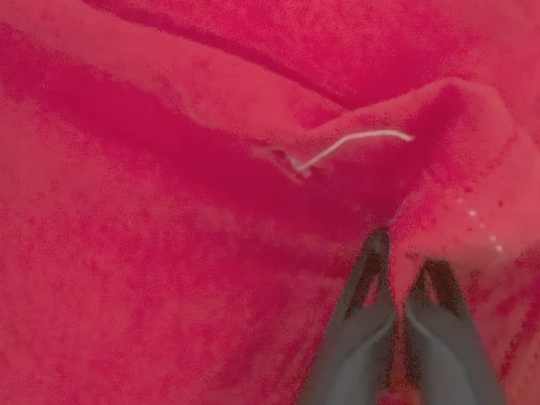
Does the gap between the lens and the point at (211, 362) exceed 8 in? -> No.
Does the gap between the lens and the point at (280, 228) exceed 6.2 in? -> No.
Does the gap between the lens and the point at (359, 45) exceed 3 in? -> Yes.
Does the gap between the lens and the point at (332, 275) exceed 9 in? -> No.
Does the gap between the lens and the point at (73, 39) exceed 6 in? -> No.
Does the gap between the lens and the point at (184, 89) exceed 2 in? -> Yes.
